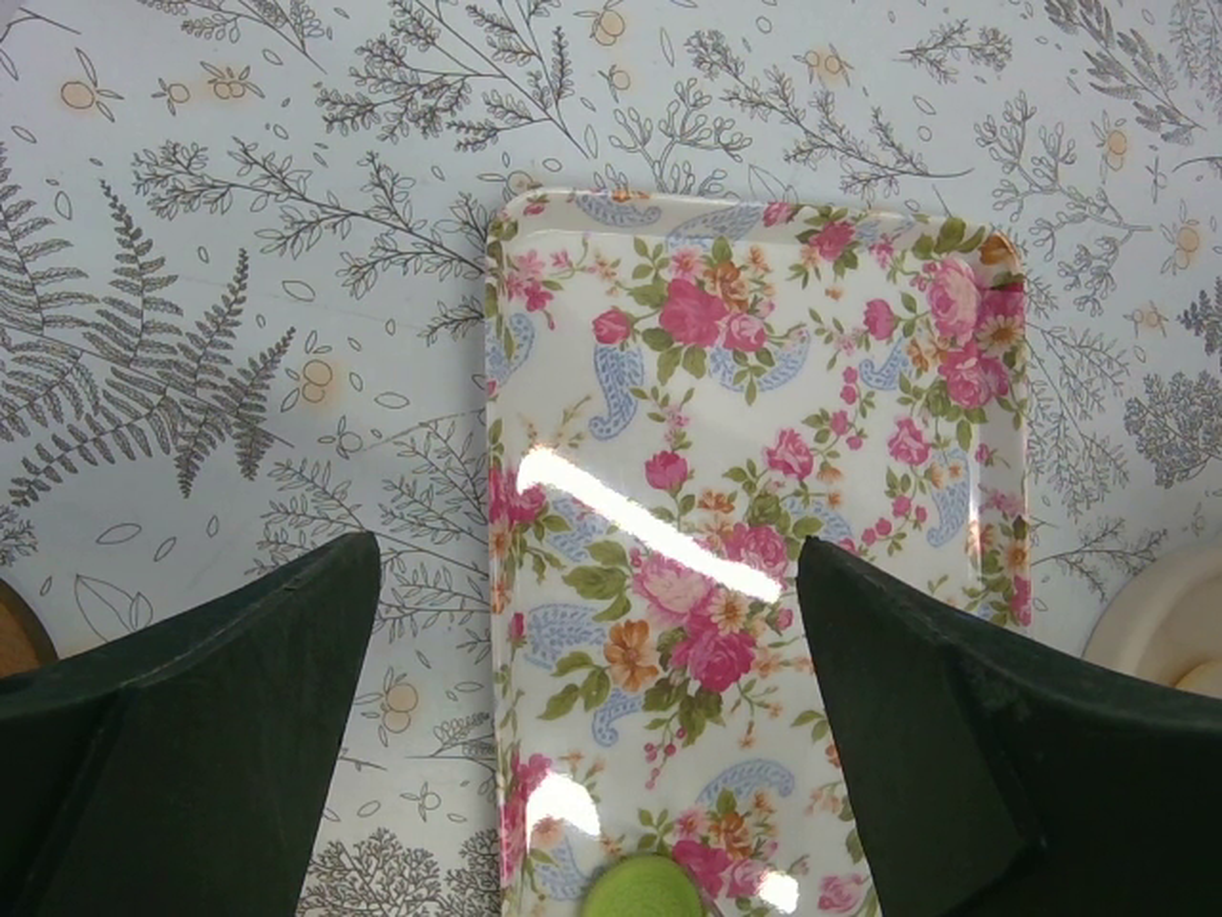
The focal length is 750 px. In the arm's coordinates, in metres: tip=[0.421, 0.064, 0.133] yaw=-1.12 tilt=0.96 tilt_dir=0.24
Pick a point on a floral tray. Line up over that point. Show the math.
Floral tray: pixel (728, 381)
Spot straight below the gripper: (502, 535)
Error right in the image ≈ 0.082 m
Error up in the image ≈ 0.056 m
Image right, in the arm's axes = (cos(yaw), sin(yaw)) = (cos(-1.12), sin(-1.12)) = (0.436, -0.900)
Image up, in the arm's axes = (-sin(yaw), cos(yaw)) = (0.900, 0.436)
Move = error right × image right + error up × image up = 0.082 × (0.436, -0.900) + 0.056 × (0.900, 0.436) = (0.086, -0.049) m
Goal = tip + move = (0.421, 0.064) + (0.086, -0.049) = (0.507, 0.015) m
Length of the move = √(0.086² + (-0.049)²) = 0.099 m
Already lined up (within 0.02 m)? 0.099 ≥ 0.02, so no
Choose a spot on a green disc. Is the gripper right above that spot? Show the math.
Green disc: pixel (642, 887)
Spot straight below the gripper: (502, 535)
Error right in the image ≈ 0.053 m
Error up in the image ≈ -0.123 m
Image right, in the arm's axes = (cos(yaw), sin(yaw)) = (cos(-1.12), sin(-1.12)) = (0.436, -0.900)
Image up, in the arm's axes = (-sin(yaw), cos(yaw)) = (0.900, 0.436)
Move = error right × image right + error up × image up = 0.053 × (0.436, -0.900) + (-0.123) × (0.900, 0.436) = (-0.088, -0.101) m
Goal = tip + move = (0.421, 0.064) + (-0.088, -0.101) = (0.333, -0.037) m
Length of the move = √((-0.088)² + (-0.101)²) = 0.134 m
Lined up (within 0.02 m)? 0.134 ≥ 0.02, so no
